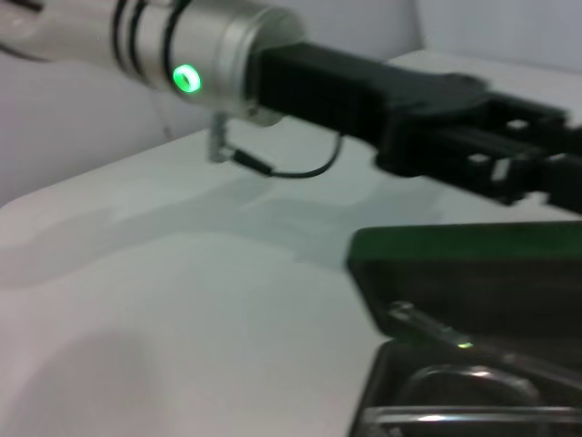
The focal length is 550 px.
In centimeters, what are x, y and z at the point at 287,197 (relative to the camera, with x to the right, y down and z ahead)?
(-0.8, -1.9, 46.9)

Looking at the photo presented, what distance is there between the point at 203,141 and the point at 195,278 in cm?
30.0

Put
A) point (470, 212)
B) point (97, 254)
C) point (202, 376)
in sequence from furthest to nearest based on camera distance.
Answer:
point (97, 254) → point (470, 212) → point (202, 376)

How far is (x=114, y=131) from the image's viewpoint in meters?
0.687

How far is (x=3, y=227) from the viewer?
1.878 ft

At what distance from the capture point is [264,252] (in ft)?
1.311

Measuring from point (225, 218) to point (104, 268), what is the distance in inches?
4.11

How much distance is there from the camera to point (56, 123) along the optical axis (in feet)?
2.166

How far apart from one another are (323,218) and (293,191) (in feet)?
0.207

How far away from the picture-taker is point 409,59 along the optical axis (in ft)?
2.424

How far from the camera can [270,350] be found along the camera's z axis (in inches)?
12.07

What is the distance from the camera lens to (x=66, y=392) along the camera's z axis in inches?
12.54

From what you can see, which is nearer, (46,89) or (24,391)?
(24,391)

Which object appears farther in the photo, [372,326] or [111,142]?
[111,142]

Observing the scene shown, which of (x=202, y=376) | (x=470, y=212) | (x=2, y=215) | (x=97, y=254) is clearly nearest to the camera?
(x=202, y=376)

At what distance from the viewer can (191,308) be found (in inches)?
14.21

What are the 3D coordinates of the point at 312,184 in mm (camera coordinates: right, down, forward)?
(13, -31, 479)

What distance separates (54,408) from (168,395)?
6.9 centimetres

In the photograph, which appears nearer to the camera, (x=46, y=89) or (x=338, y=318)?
(x=338, y=318)

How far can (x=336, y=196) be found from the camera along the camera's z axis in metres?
0.449

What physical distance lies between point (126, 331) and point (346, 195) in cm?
19.7

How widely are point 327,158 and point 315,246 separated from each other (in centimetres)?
15.4

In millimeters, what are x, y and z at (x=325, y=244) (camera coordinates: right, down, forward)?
(20, 18, 389)
